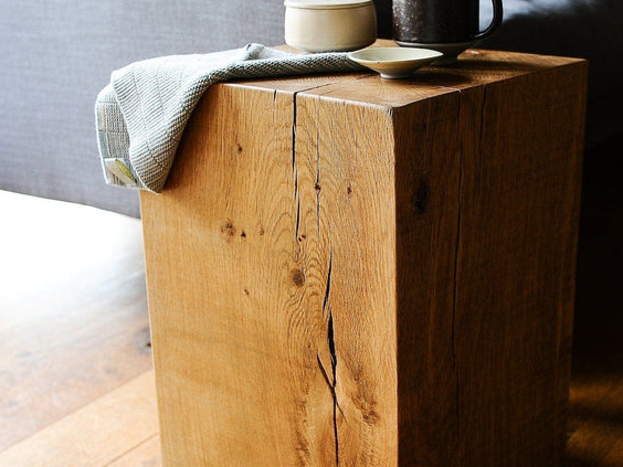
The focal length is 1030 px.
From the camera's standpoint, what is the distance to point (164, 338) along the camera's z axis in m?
1.06

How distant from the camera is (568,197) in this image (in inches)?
40.7

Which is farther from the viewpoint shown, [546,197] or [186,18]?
[186,18]

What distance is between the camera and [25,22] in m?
1.45

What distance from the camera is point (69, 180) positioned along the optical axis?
149cm

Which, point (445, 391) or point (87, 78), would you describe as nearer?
point (445, 391)

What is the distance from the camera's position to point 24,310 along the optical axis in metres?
1.62

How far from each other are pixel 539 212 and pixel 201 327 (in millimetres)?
351

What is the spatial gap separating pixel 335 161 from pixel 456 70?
0.57ft

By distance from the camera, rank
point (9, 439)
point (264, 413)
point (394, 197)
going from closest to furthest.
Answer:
point (394, 197)
point (264, 413)
point (9, 439)

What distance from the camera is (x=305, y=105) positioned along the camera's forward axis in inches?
34.6

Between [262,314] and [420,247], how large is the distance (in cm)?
18

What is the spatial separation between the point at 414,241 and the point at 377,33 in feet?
1.17

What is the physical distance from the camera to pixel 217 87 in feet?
3.08

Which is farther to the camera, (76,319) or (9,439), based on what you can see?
(76,319)

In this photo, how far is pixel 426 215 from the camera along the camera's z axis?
0.87m

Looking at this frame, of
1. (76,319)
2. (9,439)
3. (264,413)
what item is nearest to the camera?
(264,413)

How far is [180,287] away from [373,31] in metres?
0.32

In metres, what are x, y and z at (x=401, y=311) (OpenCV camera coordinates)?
(0.08, 0.07, 0.87)

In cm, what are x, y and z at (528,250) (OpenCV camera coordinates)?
(21, 2, 100)

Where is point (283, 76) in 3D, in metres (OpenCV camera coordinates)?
(-0.03, -0.14, 0.95)

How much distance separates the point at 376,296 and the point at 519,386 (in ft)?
0.81

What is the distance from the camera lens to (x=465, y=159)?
894mm
